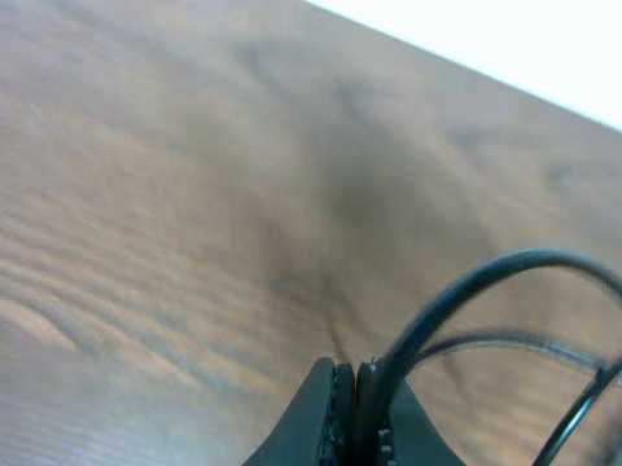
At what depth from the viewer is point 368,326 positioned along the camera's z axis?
0.28 metres

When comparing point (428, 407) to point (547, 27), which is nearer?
point (428, 407)

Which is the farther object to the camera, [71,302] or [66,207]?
[66,207]

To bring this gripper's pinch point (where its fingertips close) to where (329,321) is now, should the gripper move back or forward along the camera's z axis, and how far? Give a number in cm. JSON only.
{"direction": "forward", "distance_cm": 18.5}

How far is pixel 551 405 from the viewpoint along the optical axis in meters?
0.28

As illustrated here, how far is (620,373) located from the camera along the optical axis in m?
0.30

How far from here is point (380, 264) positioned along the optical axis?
0.30 metres

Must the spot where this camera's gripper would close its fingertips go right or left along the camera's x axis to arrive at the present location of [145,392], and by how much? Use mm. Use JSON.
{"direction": "left", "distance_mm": 102}

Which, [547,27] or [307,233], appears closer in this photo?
[307,233]

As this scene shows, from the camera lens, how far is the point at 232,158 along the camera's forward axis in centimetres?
31.6

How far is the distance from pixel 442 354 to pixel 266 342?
0.12m

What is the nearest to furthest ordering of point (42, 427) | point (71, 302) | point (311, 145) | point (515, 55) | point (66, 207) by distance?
1. point (42, 427)
2. point (71, 302)
3. point (66, 207)
4. point (311, 145)
5. point (515, 55)

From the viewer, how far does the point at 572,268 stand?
32.5cm

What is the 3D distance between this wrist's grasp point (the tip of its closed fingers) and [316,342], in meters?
0.18

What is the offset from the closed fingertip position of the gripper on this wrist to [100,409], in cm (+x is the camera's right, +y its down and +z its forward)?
(-12.4, 6.3, 14.8)

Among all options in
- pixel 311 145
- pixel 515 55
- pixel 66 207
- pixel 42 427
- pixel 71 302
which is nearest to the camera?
pixel 42 427

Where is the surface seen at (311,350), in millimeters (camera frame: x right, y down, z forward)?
(1, 75, 271)

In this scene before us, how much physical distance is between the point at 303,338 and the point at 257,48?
24.3 cm

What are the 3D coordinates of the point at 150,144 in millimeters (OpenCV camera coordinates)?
(-112, -63, 310)

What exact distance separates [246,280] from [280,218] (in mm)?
51

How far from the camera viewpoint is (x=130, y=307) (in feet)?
0.87

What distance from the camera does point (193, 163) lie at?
1.014ft

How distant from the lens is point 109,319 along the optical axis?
0.857 feet

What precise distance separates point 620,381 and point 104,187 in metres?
0.40

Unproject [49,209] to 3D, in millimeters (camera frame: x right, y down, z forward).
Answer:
(-163, -15, 282)

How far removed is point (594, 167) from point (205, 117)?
352mm

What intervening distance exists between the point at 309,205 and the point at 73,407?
185mm
